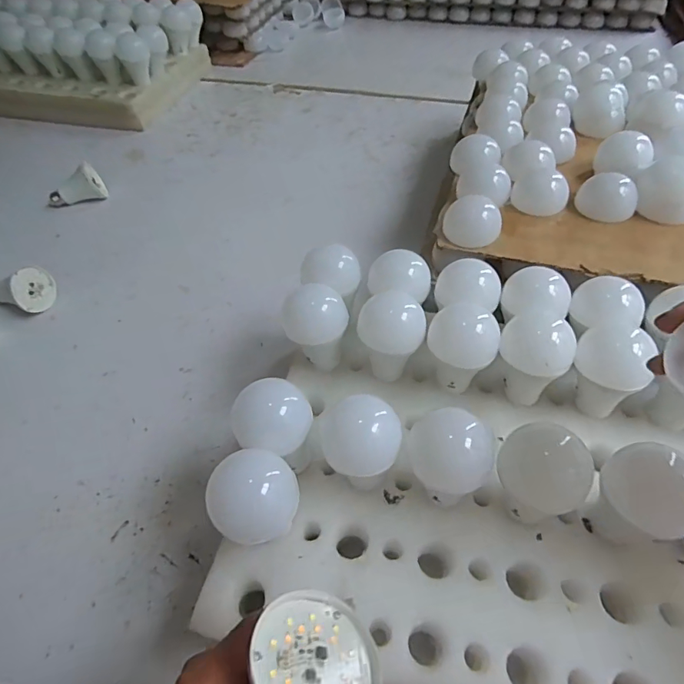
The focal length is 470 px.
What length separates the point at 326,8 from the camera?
5.037 ft

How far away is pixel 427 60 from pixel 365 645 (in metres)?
1.46

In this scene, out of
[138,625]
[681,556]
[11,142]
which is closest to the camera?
[681,556]

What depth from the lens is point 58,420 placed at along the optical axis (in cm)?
56.8

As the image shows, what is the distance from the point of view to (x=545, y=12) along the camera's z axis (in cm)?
144.3

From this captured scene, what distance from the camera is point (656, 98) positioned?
0.64 metres

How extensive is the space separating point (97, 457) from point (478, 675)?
1.431ft

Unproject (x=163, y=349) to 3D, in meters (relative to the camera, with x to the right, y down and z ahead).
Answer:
(-0.240, 0.010, 0.631)

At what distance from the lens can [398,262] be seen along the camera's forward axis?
498 mm

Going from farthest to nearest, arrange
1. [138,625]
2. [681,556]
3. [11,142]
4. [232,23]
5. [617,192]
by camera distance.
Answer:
[232,23]
[11,142]
[617,192]
[138,625]
[681,556]

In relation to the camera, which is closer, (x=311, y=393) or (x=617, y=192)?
(x=311, y=393)

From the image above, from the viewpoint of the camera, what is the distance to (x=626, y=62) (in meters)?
0.79

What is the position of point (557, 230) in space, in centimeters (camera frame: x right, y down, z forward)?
(25.2, -13.1, 54.9)

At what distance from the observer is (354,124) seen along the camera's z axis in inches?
40.97

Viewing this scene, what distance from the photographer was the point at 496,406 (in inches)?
19.01

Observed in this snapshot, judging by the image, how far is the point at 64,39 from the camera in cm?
105.3

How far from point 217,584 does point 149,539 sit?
13.1 centimetres

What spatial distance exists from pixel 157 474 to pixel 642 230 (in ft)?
2.05

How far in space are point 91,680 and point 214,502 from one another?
21.7 centimetres

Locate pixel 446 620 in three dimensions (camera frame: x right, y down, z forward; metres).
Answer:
(0.079, 0.211, 0.356)

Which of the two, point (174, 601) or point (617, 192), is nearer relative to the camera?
point (174, 601)

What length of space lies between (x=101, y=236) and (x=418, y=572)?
74.4cm

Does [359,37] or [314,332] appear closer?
[314,332]
